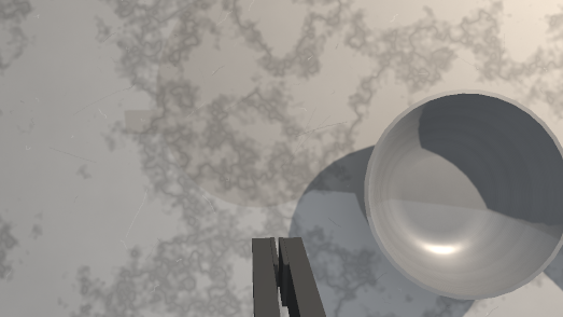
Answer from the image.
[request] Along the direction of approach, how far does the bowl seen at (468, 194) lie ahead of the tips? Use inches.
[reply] 5.2 inches
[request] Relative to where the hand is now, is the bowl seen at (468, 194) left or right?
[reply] right
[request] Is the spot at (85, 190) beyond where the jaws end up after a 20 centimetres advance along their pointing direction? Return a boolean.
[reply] false
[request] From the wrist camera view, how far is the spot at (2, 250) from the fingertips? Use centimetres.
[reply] 24.4 centimetres
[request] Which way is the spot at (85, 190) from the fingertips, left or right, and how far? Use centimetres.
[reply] 13.6 centimetres to the left
